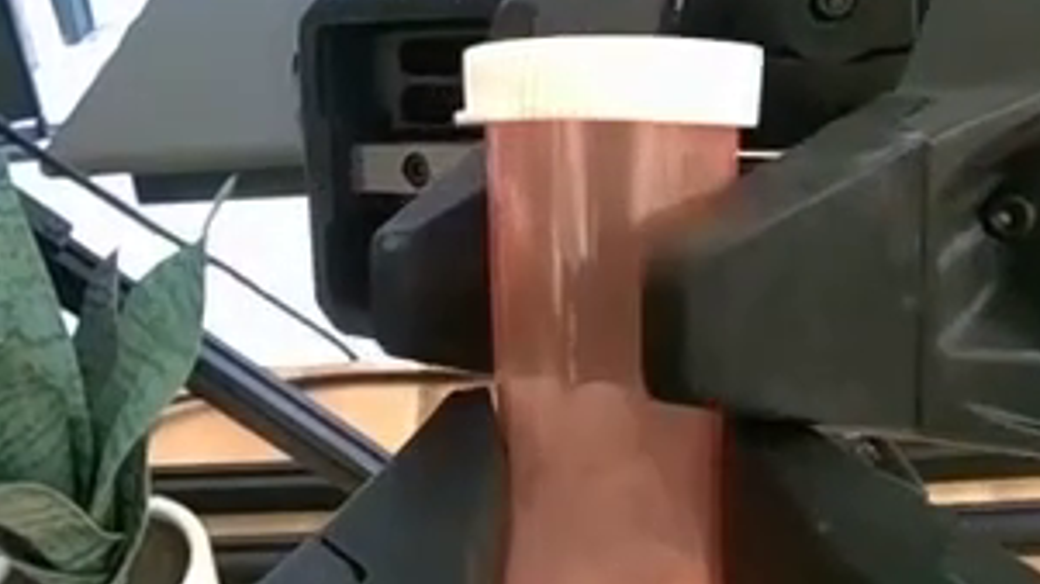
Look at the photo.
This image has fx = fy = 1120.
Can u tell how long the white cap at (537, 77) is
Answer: It's 1 in long.
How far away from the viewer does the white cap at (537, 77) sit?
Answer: 4 in or so.
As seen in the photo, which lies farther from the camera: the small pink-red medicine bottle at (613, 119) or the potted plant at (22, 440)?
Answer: The potted plant is the farther one.
